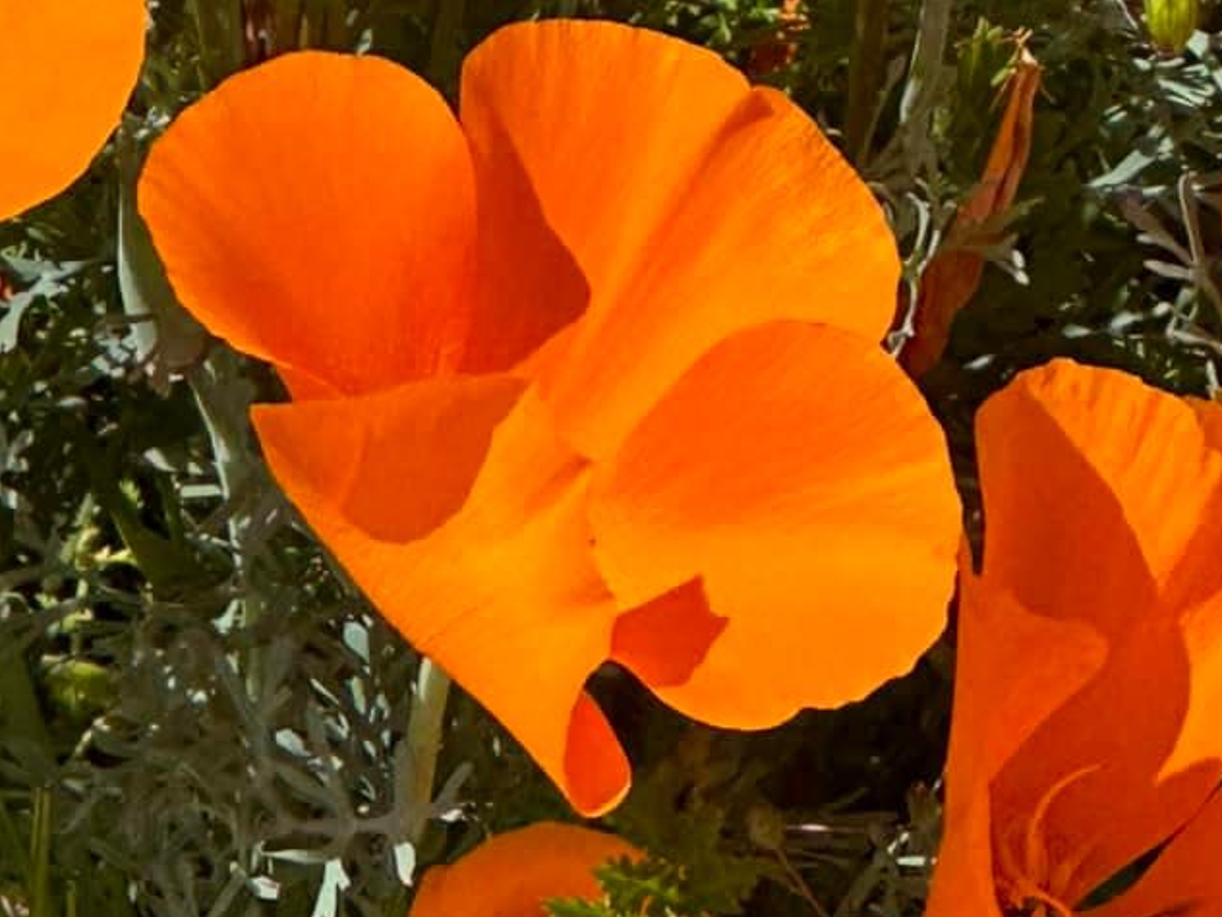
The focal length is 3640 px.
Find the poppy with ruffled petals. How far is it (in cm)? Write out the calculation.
Position in the image: (577, 376)
Edge pixels: (234, 80), (913, 660)
Span in pixels = √((913 - 234)² + (660 - 80)²) = 893 px
True span ≈ 6.1 cm
Depth = focal length · true span / span in pixels = 3640 · 6.1 / 893 = 24.9 cm
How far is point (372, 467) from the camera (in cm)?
23.0
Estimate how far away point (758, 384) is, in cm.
24.8
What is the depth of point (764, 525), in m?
0.249
